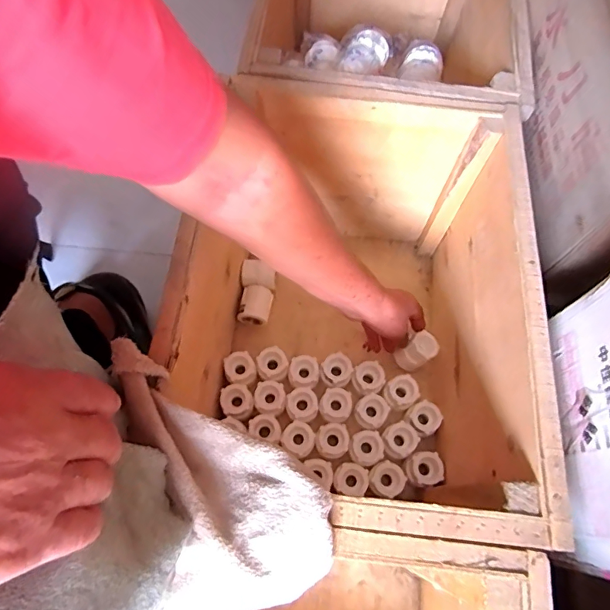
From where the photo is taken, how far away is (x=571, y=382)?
363mm

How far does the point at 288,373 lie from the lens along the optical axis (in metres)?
0.58

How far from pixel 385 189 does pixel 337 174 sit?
0.222 ft

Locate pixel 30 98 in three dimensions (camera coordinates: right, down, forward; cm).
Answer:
(-10.9, -8.2, 18.1)

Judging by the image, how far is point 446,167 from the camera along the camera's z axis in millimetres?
548

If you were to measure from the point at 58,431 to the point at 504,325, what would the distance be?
0.36 m

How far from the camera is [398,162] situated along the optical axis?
0.55 m

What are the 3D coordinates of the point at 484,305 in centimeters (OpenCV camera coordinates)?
(18.1, 0.0, 45.8)

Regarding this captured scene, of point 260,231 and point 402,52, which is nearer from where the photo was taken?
point 260,231

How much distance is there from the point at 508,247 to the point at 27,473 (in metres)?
0.40

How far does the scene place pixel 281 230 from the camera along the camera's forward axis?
0.33 m

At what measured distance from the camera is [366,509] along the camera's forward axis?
1.022 feet

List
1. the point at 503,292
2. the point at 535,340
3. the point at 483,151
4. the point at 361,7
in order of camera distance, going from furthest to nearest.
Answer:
the point at 361,7 > the point at 483,151 > the point at 503,292 > the point at 535,340

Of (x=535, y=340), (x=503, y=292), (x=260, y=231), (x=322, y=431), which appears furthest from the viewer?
(x=322, y=431)

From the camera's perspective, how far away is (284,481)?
0.32m

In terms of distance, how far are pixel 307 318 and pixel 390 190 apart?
0.686 feet

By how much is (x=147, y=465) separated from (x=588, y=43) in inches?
20.78

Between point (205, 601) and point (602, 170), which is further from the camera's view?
point (602, 170)

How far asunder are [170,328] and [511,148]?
1.222 ft

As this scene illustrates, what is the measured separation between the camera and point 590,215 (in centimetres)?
41.2

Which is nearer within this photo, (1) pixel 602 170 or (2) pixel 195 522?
(2) pixel 195 522

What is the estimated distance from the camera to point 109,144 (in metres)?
0.22

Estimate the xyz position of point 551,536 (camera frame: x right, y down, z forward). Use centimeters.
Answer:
(16.8, 15.8, 31.0)
